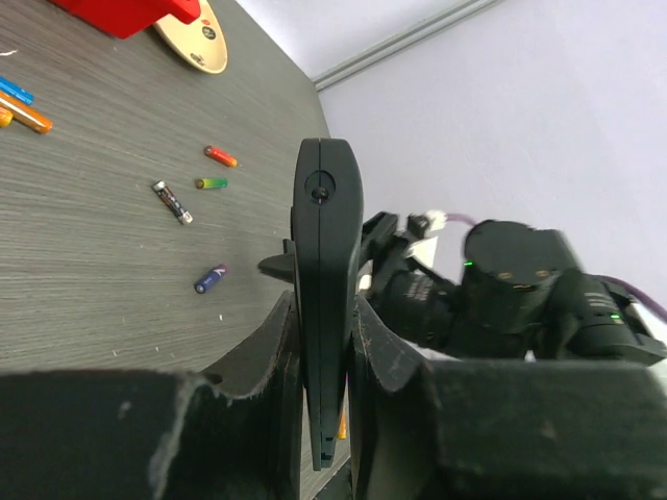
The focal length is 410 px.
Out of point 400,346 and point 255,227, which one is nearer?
point 400,346

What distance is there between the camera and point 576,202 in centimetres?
75.8

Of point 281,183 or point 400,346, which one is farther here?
point 281,183

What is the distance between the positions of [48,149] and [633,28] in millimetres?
942

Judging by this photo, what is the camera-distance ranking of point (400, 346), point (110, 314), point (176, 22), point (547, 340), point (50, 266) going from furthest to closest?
1. point (176, 22)
2. point (547, 340)
3. point (110, 314)
4. point (50, 266)
5. point (400, 346)

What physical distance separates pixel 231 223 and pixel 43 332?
22.8 cm

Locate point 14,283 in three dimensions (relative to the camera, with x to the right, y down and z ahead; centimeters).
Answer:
(-17.2, 1.7, 21.7)

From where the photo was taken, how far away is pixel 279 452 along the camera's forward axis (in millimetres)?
63

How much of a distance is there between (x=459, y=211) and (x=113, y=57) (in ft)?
2.17

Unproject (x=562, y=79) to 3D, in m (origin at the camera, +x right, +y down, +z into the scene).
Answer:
(0.439, -0.333, 0.780)

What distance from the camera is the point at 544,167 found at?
78.1cm

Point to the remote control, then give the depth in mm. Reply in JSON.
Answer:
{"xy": [325, 240], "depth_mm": 77}

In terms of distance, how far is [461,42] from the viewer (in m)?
0.86

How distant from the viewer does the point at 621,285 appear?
0.32 metres

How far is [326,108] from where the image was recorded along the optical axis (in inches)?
37.78

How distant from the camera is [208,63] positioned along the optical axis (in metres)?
0.49

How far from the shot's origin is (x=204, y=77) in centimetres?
47.9

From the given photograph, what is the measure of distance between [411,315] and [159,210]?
22.1 centimetres
